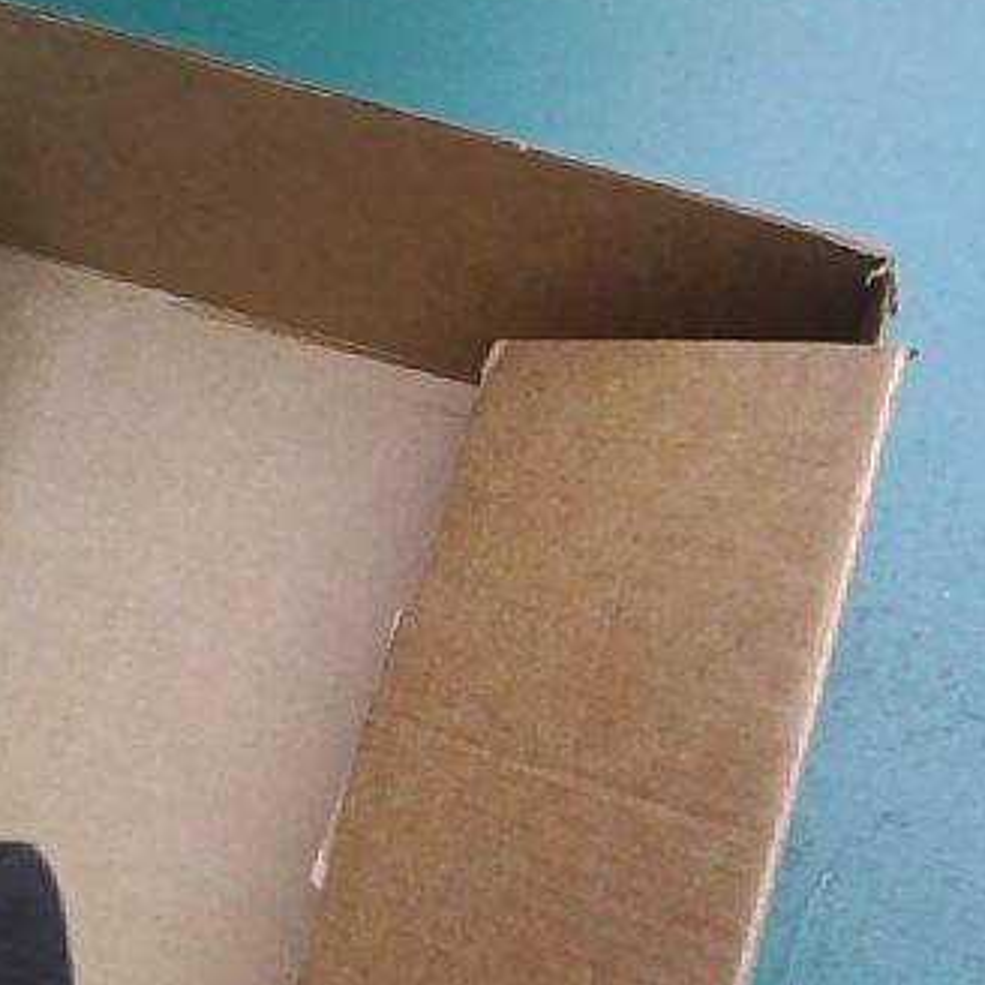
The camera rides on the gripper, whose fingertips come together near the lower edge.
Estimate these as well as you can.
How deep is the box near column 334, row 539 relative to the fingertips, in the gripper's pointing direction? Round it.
23 cm forward.

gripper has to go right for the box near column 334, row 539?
nope

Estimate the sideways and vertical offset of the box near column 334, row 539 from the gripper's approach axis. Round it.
7 cm left; 5 cm down.

